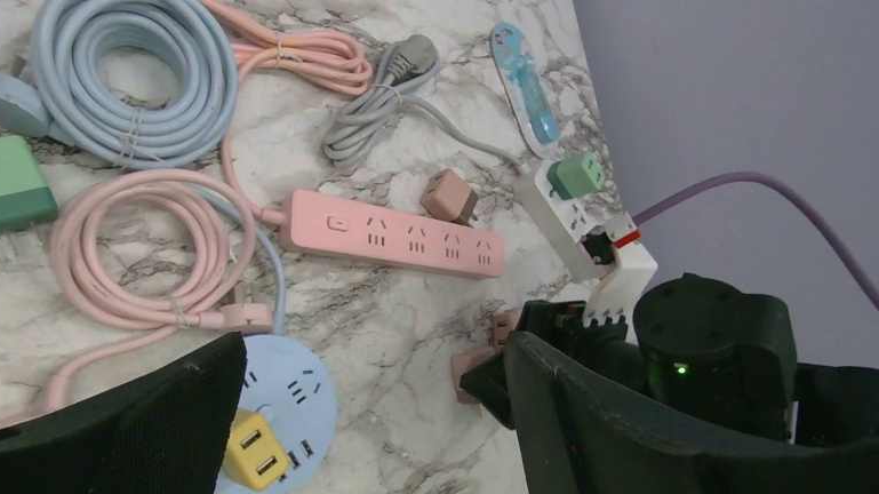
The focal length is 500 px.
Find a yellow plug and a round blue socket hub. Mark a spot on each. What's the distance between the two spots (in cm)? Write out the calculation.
Yellow plug: at (254, 460), depth ≈ 27.3 cm
Round blue socket hub: at (288, 388), depth ≈ 33.9 cm
Offset in the image plane ≈ 2.6 cm
Depth offset = 33.9 − 27.3 = 6.6 cm
Distance = √(offset in the image plane² + depth offset²) = √(2.6² + 6.6²) = 7.1 cm
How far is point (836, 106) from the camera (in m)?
0.55
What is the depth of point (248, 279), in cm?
36.1
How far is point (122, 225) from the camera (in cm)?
31.5
